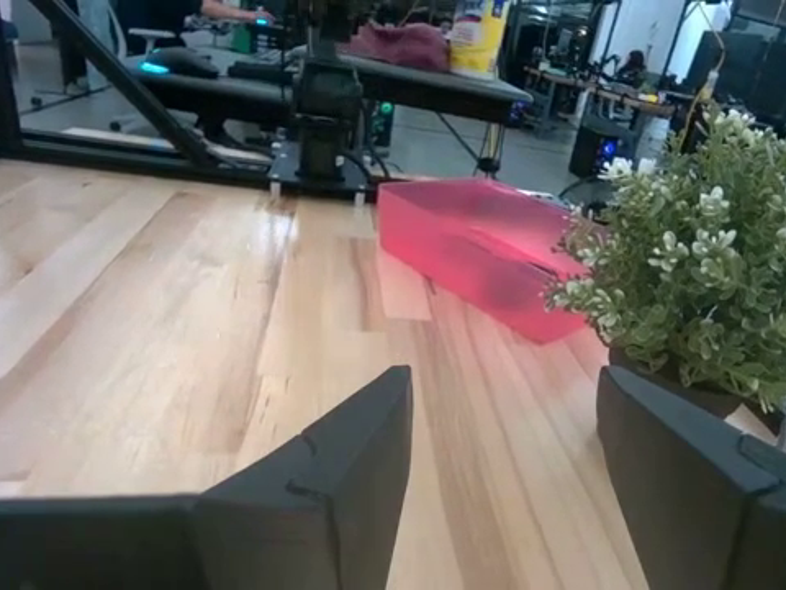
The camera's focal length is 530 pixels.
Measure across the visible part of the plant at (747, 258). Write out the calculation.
Physical size: about 13.0 cm
Edge pixels: (715, 388), (777, 138)
Apparent size = sqrt((777 - 715)^2 + (388 - 138)^2) = 258 px
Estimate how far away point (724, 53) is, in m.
4.23
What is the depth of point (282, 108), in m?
0.99
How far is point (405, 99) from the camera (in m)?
1.01
